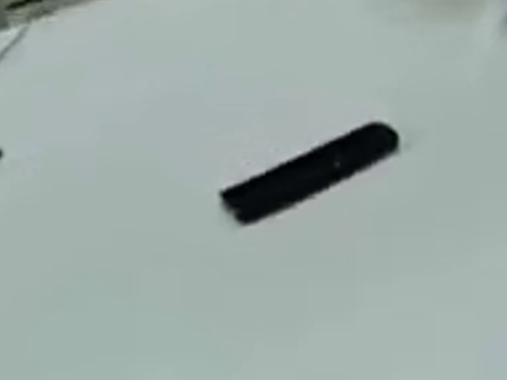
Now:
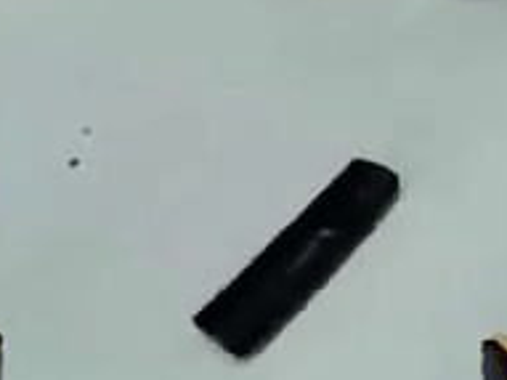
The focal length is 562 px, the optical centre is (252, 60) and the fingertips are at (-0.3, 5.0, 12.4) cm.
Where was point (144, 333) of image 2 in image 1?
[188, 228]
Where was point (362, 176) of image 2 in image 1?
[373, 132]
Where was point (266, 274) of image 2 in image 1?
[284, 176]
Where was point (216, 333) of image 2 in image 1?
[236, 205]
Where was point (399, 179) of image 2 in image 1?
[401, 138]
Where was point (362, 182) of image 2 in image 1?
[371, 134]
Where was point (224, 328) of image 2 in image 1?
[243, 202]
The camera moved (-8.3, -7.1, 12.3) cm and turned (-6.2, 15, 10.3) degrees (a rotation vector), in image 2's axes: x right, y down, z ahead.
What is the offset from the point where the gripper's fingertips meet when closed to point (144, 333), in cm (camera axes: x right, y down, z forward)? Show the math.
Match in image 1: (188, 228)
Lens distortion: too large to triangulate
Estimated depth ≈ 28.9 cm
Right of the camera ≈ -6.1 cm
Down from the camera ≈ 15.5 cm
Offset = (right, down, depth) - fingertips = (-6.1, 15.5, 28.9) - (-0.3, 5.0, 12.4) = (-5.8, 10.5, 16.5) cm
Is that point where the fingertips would close? no
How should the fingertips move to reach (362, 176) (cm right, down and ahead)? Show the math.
Match in image 1: (373, 132)
Lens distortion: small
With the camera's turn undone = (373, 132) rotated by (6.2, -15, -10.3) degrees = (230, 61)
Parallax in x = 230 - 362 = -132 px
Pixels from centre = 230 - 252 = -22 px
Depth = (focal length · move right - pixels from centre · move ahead) / parallax = (562 · (-8.3) - (-22) · 12.3) / (-132) = (-4664.6 - (-270.6)) / (-132) = -4394 / (-132) = 33.3 cm
Right of the camera ≈ 6.7 cm
Down from the camera ≈ 7.1 cm
Offset = (right, down, depth) - fingertips = (6.7, 7.1, 33.3) - (-0.3, 5.0, 12.4) = (7.0, 2.1, 20.9) cm
Is that point where the fingertips would close? no
